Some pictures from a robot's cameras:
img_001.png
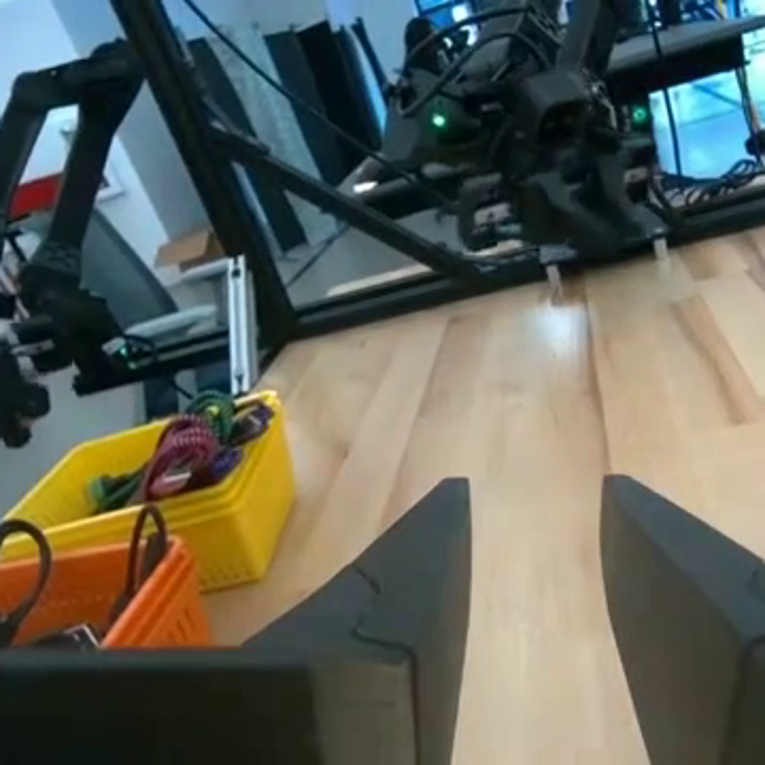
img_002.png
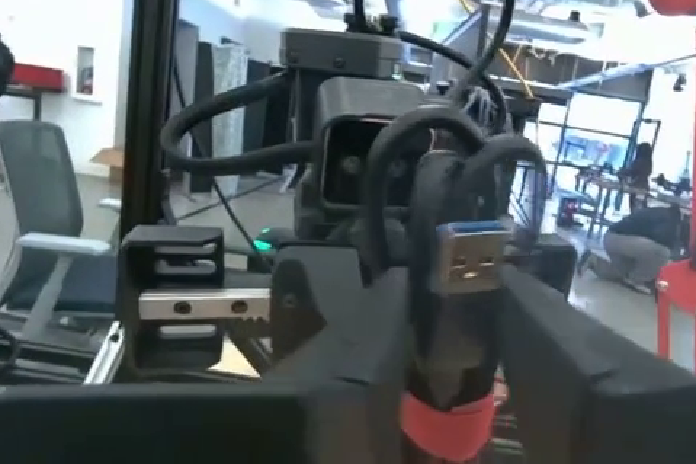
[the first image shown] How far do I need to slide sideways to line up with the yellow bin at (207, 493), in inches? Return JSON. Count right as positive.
{"right_in": -5.8}
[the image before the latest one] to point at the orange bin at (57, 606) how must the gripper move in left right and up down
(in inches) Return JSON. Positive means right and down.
{"right_in": -8.7, "down_in": 6.6}
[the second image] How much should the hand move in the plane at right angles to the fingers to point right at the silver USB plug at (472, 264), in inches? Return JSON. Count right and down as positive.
{"right_in": 0.1, "down_in": -0.3}
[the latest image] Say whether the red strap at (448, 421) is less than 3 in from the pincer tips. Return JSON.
{"answer": true}
